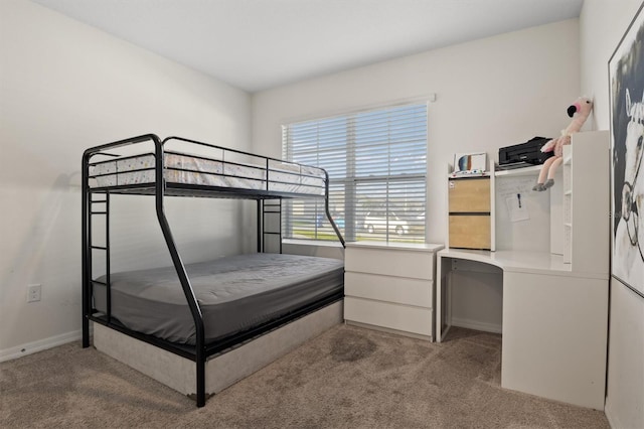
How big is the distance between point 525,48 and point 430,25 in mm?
788

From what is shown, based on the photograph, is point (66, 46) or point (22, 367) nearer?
point (22, 367)

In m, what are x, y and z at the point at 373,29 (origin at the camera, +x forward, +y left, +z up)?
(2.67, -0.41, 1.47)

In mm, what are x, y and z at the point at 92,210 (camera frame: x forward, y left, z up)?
(2572, 1769, 27)

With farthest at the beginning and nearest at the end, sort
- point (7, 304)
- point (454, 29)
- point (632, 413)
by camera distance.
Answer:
point (454, 29) > point (7, 304) > point (632, 413)

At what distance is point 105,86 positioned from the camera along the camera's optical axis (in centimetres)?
272

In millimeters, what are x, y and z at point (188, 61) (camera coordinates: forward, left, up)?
(3266, 1303, 1489)

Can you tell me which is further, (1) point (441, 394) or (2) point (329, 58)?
(2) point (329, 58)

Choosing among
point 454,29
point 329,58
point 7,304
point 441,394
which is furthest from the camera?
point 329,58

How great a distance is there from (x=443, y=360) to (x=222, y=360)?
4.66ft

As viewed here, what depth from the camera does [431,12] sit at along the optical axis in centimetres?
244

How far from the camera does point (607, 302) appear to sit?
1.65m

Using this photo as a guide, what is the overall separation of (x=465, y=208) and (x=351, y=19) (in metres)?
1.71

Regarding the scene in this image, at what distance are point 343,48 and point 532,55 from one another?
1527 mm

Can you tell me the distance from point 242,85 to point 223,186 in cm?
217

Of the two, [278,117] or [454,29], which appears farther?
[278,117]

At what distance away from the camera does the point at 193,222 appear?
3.43 meters

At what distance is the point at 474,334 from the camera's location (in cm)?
271

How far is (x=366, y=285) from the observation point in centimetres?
278

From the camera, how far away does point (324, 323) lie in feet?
8.83

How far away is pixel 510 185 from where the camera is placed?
269 centimetres

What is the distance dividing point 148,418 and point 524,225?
9.11 feet

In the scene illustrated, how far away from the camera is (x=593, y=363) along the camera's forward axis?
167 centimetres
